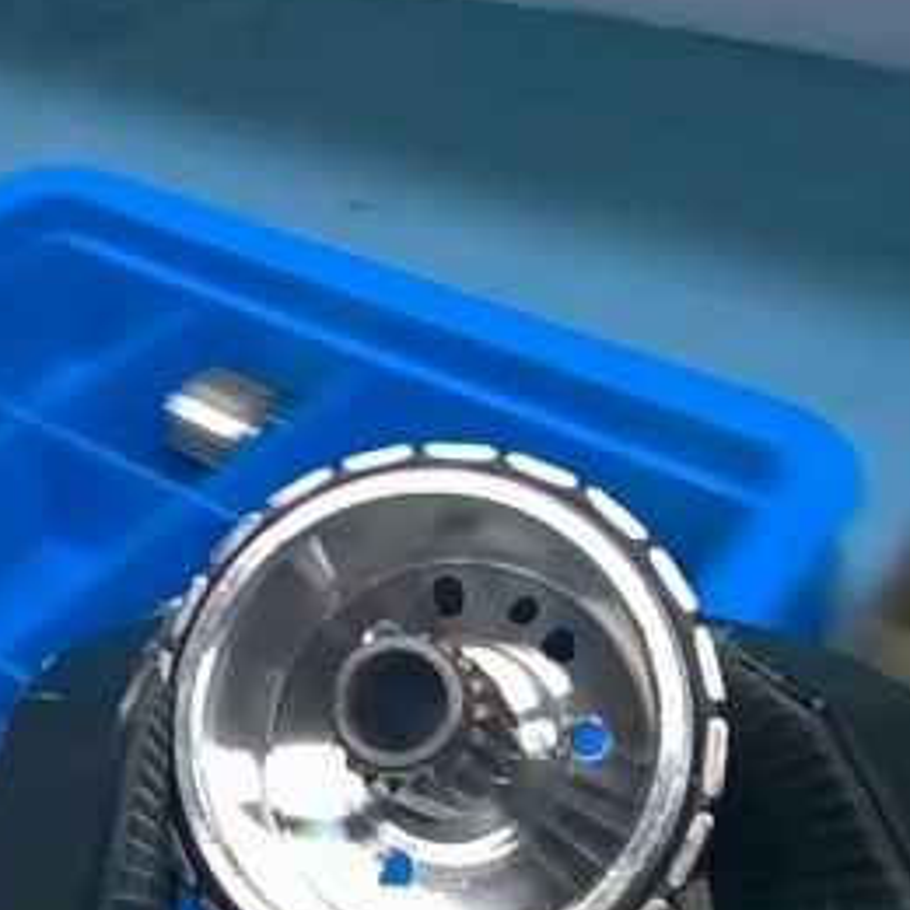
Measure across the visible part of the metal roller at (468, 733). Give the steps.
True size ~ 3.4 cm
Endpoints: (177, 747), (723, 722)
Apparent size = sqrt((723 - 177)**2 + (747 - 722)**2) = 547 px
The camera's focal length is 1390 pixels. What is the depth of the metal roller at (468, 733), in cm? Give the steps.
Distance = focal length * true size / apparent size = 1390 * 3.4 / 547 = 8.6 cm
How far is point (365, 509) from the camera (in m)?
0.093
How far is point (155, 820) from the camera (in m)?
0.083
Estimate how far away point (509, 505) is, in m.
0.091
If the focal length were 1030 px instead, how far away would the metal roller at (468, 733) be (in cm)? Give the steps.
Distance = focal length * true size / apparent size = 1030 * 3.4 / 547 = 6.4 cm
